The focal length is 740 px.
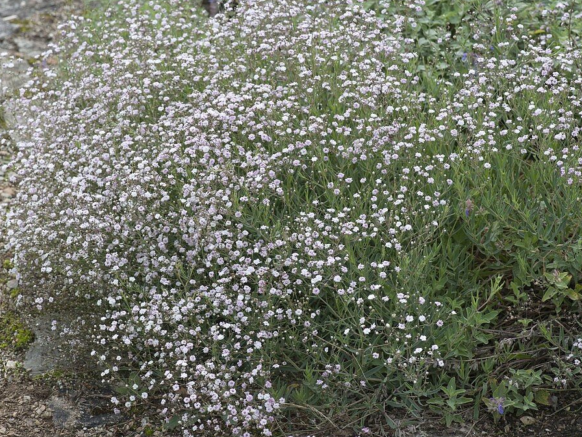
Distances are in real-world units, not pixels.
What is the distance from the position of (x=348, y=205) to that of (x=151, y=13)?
10.7ft

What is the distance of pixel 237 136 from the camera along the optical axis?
448 centimetres

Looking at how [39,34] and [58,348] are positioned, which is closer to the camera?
[58,348]

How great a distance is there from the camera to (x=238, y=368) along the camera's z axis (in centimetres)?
407

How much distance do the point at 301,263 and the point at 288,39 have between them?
5.89 ft

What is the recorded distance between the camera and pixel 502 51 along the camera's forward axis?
15.9ft

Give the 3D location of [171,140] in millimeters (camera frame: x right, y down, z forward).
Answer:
(-683, -449, 4243)

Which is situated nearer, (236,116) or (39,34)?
(236,116)

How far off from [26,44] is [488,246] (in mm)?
5796

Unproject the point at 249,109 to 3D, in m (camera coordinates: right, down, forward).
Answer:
(-0.24, -0.62, 4.23)

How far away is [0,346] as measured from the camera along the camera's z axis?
467 centimetres

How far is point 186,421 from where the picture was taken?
367cm

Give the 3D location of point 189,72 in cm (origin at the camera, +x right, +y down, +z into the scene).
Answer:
(-68, -98, 497)

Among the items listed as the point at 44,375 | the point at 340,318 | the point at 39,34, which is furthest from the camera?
the point at 39,34

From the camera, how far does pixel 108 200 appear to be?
168 inches

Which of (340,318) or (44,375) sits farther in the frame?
(44,375)

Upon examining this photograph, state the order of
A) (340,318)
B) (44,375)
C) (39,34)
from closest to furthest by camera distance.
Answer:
(340,318), (44,375), (39,34)

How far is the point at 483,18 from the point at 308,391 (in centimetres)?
297

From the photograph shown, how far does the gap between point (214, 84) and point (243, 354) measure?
1799 mm

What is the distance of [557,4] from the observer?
490 cm

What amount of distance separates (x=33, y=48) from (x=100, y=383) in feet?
15.2

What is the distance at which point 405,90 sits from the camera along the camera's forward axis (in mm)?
4545

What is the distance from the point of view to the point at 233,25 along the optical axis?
527 cm
